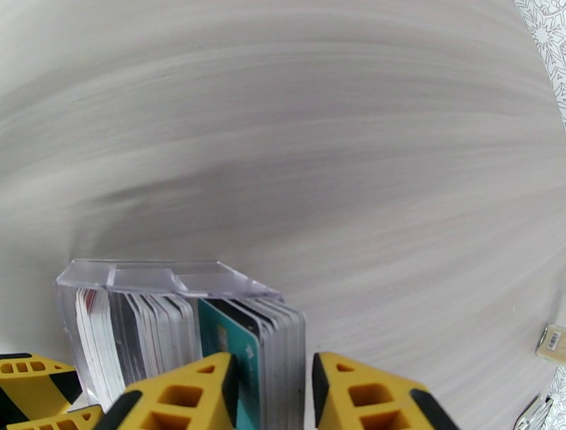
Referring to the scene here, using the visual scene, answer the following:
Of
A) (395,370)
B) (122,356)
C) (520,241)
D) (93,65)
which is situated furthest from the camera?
(520,241)

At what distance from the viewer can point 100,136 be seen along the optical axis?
142mm

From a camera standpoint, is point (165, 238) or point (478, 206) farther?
point (478, 206)

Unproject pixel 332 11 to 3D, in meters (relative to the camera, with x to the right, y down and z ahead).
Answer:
(0.036, -0.143, 0.164)

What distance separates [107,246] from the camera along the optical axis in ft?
0.473

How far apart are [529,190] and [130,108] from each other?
0.327m

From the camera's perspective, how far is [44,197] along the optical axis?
0.445 feet

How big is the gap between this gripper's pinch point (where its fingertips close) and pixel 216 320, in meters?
0.029

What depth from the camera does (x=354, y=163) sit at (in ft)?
0.548

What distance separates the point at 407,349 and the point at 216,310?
148 millimetres

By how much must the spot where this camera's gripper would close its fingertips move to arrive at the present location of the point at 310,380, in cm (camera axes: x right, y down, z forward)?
(1.6, 5.1, 7.3)

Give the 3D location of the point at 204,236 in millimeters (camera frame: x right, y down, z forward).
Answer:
(-40, 9, 154)

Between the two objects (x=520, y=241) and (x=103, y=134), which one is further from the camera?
(x=520, y=241)

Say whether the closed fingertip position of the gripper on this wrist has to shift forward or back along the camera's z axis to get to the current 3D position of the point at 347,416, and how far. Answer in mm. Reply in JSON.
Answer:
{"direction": "back", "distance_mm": 36}

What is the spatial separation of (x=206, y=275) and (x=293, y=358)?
66mm

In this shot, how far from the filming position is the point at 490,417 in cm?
20.3

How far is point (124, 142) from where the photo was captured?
0.475ft

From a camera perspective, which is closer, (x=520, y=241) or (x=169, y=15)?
(x=169, y=15)

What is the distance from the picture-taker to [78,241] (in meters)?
0.141

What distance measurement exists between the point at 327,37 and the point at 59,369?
0.261 metres

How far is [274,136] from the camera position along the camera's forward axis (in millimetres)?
159

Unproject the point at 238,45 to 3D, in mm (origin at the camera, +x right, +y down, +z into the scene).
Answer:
(-25, -104, 154)

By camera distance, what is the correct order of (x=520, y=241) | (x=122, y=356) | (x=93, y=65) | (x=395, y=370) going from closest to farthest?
(x=122, y=356) < (x=93, y=65) < (x=395, y=370) < (x=520, y=241)

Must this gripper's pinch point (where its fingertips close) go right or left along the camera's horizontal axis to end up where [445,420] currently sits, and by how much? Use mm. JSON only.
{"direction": "right", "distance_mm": 35}

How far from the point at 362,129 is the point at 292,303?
10.9cm

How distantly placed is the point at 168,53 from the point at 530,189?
0.316 meters

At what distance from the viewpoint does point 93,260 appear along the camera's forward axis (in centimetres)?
14.3
